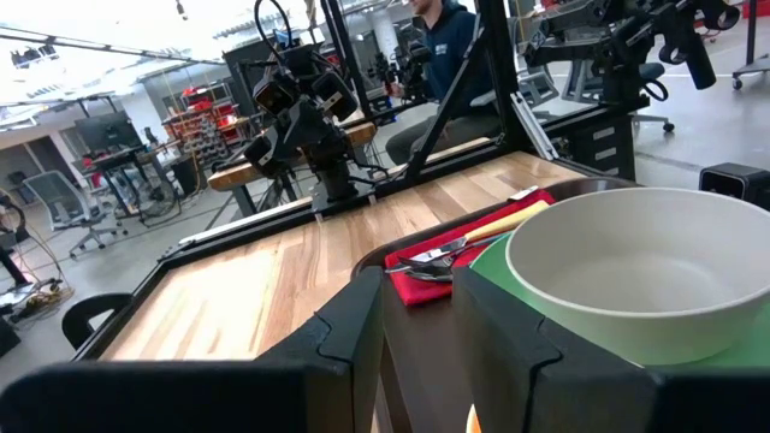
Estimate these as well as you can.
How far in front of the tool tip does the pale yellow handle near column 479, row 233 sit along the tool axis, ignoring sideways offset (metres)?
That'd be 0.353 metres.
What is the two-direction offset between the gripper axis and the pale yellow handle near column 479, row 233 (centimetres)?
Go 10.3 centimetres right and 12.6 centimetres down.
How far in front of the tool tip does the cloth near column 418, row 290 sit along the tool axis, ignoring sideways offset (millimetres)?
Looks like 269 millimetres.
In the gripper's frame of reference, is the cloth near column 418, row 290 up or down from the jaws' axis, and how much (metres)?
Move 0.158 metres down.
